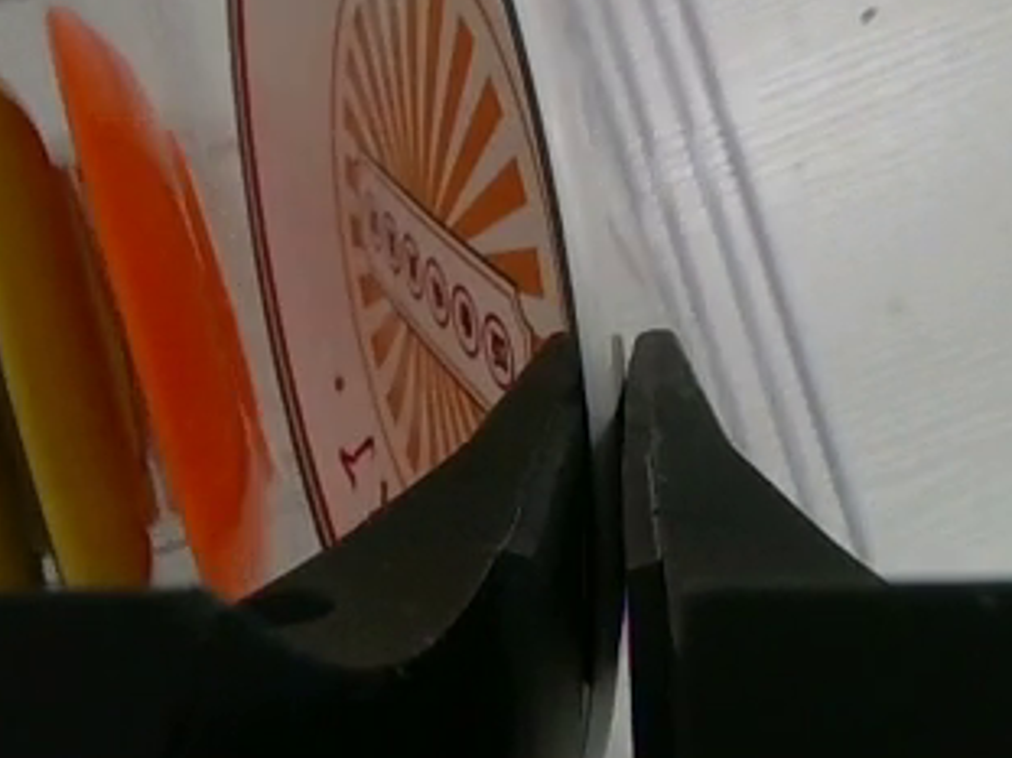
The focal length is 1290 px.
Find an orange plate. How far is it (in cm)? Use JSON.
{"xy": [174, 297], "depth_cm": 23.5}
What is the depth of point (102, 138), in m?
0.24
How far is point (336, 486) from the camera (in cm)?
23.2
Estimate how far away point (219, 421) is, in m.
0.24
